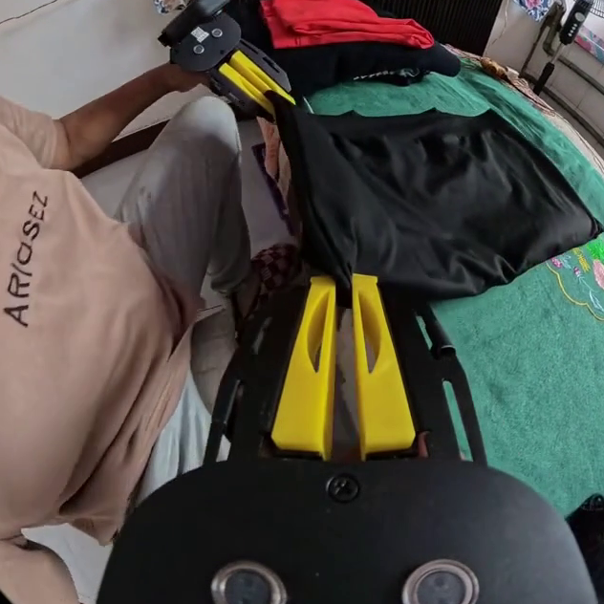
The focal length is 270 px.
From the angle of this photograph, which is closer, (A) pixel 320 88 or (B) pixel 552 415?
(B) pixel 552 415

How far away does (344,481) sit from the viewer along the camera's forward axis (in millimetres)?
49

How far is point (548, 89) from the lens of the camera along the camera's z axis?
797 mm

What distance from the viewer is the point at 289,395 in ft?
0.241

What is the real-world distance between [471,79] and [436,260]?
81.3 centimetres

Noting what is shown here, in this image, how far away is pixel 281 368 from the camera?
0.262 feet

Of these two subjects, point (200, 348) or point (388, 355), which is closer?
point (388, 355)

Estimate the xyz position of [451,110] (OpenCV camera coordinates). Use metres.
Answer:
(0.348, -0.469, 0.480)

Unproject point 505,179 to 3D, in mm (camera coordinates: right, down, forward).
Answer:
(351, -216, 350)

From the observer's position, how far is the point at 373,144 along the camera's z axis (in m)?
0.380

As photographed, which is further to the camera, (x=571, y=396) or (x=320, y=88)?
(x=320, y=88)

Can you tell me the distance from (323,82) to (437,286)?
503 millimetres

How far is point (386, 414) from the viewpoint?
6.4 centimetres

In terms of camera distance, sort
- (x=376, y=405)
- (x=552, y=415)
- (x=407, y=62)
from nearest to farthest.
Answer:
(x=376, y=405) → (x=552, y=415) → (x=407, y=62)

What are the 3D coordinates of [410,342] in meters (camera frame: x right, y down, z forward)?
(0.034, 0.013, 0.081)

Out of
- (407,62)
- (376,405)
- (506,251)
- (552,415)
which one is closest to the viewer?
(376,405)

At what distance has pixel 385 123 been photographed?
16.02 inches

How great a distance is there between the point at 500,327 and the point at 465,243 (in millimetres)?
125

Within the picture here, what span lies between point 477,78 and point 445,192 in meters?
0.706

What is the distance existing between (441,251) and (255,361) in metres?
0.304

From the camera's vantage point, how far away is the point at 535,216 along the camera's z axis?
0.318 m

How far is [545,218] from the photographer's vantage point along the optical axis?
312 mm

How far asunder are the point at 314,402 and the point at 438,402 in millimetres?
33
